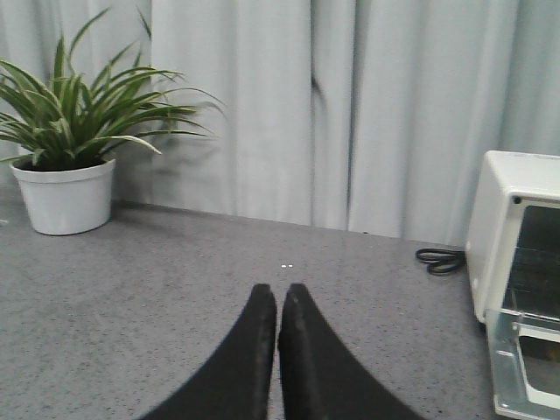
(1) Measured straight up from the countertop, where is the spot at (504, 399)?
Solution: Approximately 3.7 centimetres.
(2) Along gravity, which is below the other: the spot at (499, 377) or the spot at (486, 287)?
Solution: The spot at (499, 377).
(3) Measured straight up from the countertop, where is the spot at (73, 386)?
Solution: Approximately 0.0 centimetres.
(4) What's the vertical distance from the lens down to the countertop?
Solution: Approximately 36.1 centimetres.
